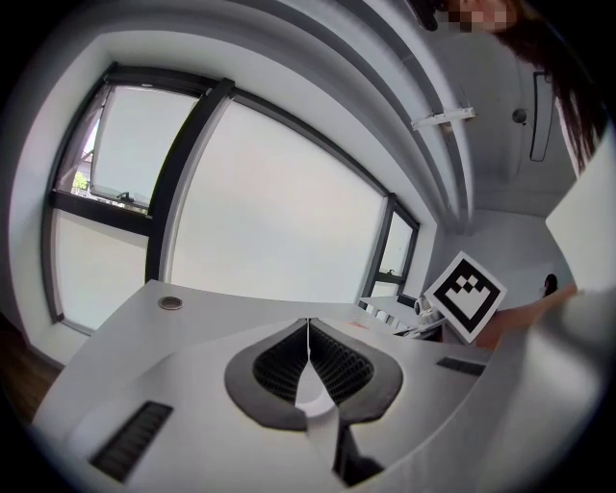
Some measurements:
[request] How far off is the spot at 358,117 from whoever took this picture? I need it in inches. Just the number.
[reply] 25.4
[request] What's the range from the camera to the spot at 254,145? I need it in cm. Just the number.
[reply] 72.8
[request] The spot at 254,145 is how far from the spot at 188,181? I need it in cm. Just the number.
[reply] 42.1
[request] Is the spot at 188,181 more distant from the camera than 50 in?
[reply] No
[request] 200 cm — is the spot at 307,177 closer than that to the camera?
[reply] Yes
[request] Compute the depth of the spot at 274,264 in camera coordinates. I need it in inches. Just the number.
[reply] 35.8
